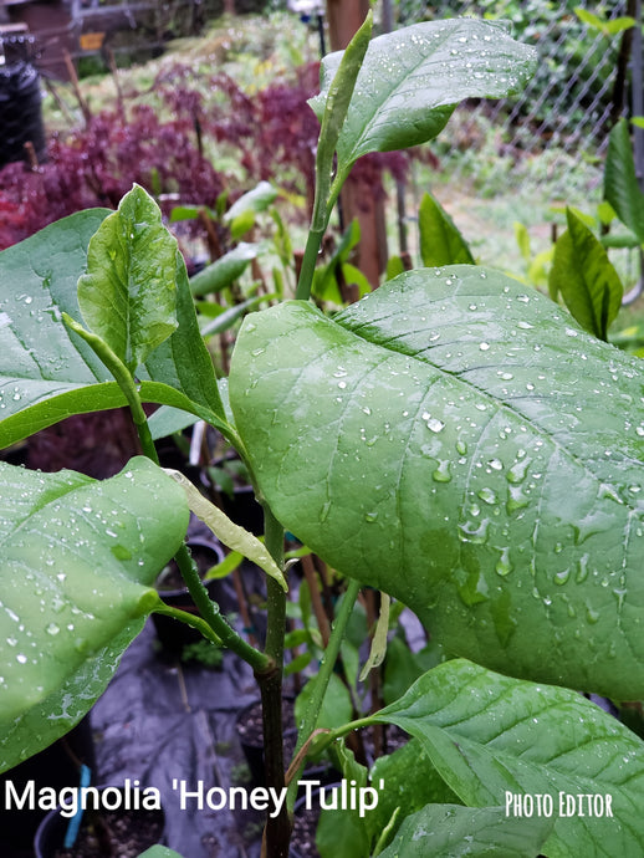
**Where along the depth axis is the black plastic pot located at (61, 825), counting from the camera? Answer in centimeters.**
129.7 centimeters

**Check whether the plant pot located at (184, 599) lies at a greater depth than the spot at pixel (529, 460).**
yes

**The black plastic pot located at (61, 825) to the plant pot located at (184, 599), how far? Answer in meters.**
0.437 meters

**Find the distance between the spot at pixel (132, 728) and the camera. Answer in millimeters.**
1564 millimeters

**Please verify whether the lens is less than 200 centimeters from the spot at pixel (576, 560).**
yes

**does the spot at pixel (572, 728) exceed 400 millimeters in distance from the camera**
yes

